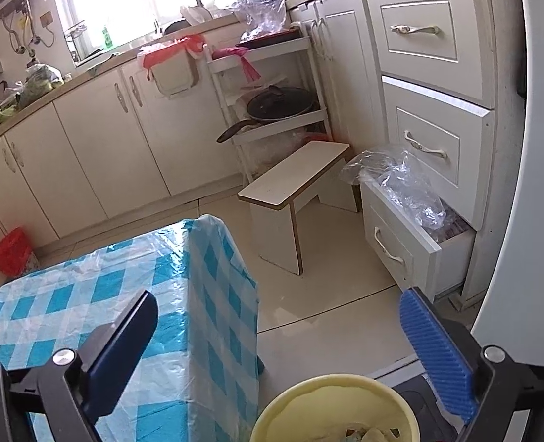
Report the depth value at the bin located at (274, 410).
About 369 mm.
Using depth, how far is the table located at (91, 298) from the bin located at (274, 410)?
About 306 mm.
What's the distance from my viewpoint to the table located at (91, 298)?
About 380 mm.
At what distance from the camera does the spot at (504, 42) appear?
About 265 mm.
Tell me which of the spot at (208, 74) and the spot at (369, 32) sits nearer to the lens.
The spot at (369, 32).
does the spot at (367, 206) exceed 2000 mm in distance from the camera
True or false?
False.
